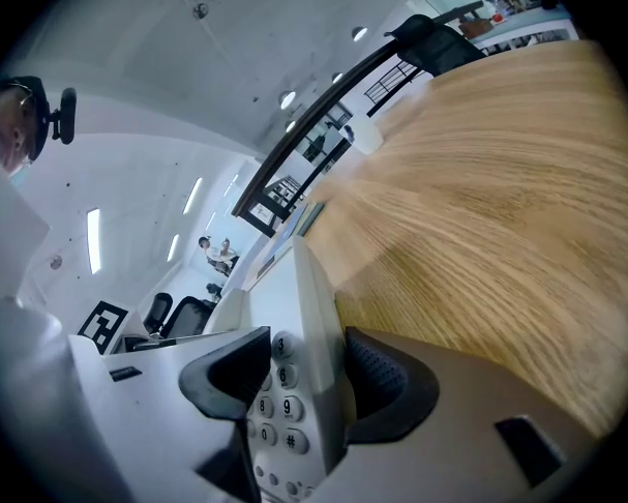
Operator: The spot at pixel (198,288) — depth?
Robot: 4.80 m
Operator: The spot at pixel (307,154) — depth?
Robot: 5.35 m
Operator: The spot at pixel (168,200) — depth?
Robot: 3.11 m
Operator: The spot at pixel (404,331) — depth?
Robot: 0.09 m
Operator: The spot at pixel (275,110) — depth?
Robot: 3.70 m
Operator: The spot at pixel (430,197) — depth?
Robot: 0.13 m
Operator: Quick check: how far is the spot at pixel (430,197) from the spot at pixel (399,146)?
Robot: 0.18 m
